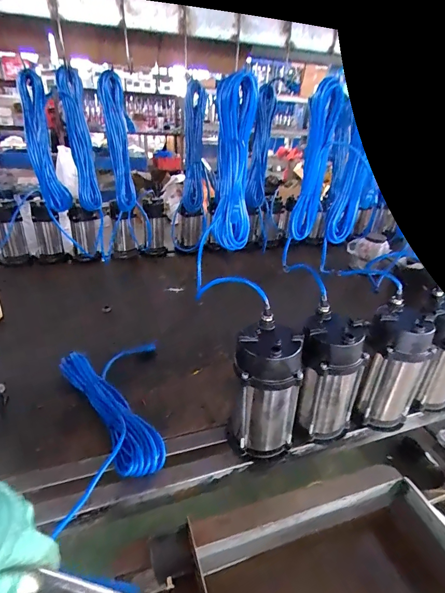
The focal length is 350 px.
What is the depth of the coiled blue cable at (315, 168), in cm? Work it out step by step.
Edge pixels: (332, 75), (298, 241)
Real span ≈ 40.7 cm
Apparent span = sqrt((332 - 298)^2 + (241 - 75)^2) = 169 px
Distance = focal length * real span / apparent span = 350 * 40.7 / 169 = 84.3 cm
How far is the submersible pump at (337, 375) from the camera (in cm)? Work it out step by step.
Edge pixels: (331, 311), (322, 441)
Real span ≈ 26.6 cm
Apparent span = sqrt((331 - 322)^2 + (441 - 311)^2) = 130 px
Distance = focal length * real span / apparent span = 350 * 26.6 / 130 = 71.6 cm
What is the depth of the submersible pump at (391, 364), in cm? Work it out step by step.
Edge pixels: (415, 310), (365, 426)
Real span ≈ 27.2 cm
Apparent span = sqrt((415 - 365)^2 + (426 - 310)^2) = 126 px
Distance = focal length * real span / apparent span = 350 * 27.2 / 126 = 75.6 cm
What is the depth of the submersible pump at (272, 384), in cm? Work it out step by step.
Edge pixels: (269, 309), (265, 457)
Real span ≈ 28.5 cm
Apparent span = sqrt((269 - 265)^2 + (457 - 309)^2) = 148 px
Distance = focal length * real span / apparent span = 350 * 28.5 / 148 = 67.4 cm
